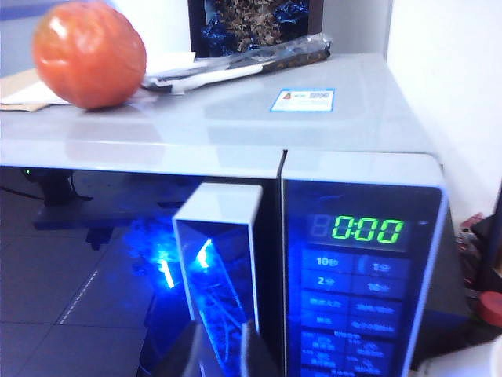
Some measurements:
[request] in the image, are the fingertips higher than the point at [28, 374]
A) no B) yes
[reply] B
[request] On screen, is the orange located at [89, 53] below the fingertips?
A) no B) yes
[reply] A
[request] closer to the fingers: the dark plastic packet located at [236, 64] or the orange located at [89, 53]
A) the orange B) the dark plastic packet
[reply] A
